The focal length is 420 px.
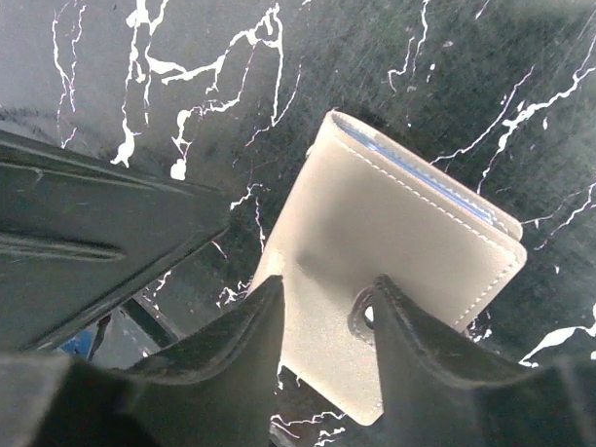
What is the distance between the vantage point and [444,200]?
0.389ft

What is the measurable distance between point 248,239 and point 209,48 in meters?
0.081

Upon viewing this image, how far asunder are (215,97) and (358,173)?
79mm

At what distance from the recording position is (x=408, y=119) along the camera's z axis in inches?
5.40

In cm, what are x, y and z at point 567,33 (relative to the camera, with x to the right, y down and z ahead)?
(7.2, -5.1, 10.6)

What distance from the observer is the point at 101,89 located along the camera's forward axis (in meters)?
0.210

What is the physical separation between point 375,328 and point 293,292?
0.036 meters

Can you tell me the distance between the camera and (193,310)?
0.773 ft

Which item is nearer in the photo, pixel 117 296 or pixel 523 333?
pixel 117 296

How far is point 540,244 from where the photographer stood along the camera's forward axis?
0.421 ft

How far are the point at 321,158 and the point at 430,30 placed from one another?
50mm

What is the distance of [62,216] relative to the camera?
113mm

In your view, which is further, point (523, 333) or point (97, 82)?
point (97, 82)

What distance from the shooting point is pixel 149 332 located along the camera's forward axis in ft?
0.912

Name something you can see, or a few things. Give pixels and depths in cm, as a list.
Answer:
- taupe wallet (389,236): 13.0 cm

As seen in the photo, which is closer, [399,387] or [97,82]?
[399,387]

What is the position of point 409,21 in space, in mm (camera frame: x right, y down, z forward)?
(34, -62, 127)

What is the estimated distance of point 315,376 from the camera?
173 millimetres
